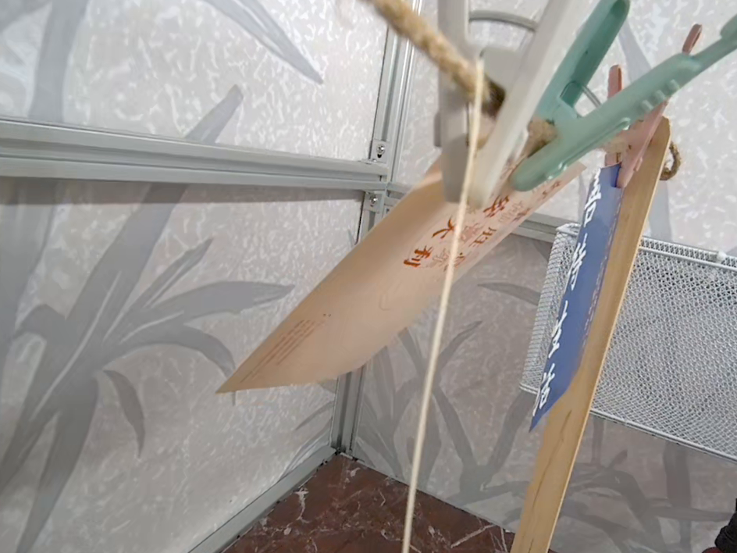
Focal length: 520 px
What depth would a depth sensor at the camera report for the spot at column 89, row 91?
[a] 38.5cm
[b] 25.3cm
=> a
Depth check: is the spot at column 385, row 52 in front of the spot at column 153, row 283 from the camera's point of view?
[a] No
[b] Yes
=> a
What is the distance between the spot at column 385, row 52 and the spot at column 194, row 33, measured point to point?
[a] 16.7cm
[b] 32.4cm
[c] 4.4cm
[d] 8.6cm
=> b
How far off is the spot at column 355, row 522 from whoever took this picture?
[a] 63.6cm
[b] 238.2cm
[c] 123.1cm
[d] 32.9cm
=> a
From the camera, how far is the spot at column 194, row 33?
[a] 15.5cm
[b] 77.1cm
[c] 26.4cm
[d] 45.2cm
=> d
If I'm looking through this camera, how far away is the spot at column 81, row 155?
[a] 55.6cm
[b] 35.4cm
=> b
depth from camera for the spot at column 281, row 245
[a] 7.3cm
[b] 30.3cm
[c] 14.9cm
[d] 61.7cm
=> d
